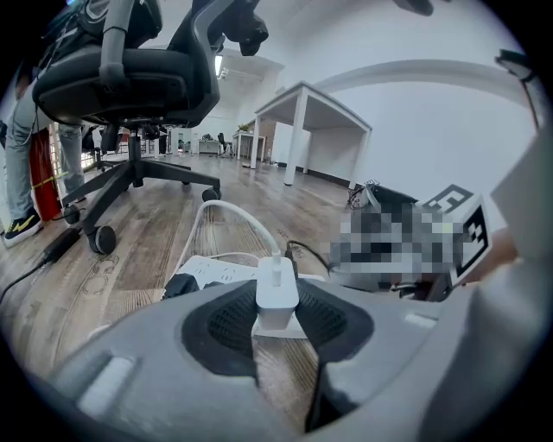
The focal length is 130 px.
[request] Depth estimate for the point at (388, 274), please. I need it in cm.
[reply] 11.1
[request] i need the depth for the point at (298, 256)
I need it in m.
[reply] 0.274
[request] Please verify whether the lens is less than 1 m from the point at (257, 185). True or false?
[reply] true
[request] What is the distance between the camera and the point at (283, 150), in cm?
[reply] 245.5
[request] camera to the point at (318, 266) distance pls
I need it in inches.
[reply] 10.1
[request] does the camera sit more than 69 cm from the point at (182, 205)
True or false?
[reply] false
